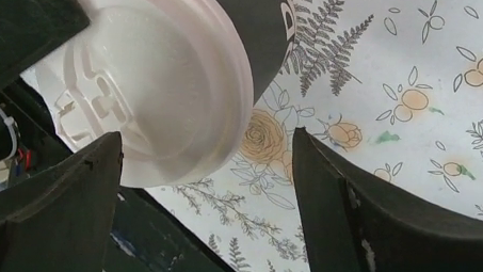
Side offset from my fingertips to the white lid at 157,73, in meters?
Left: 0.017 m.
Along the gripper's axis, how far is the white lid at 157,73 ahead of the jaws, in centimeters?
Approximately 1.6 cm.
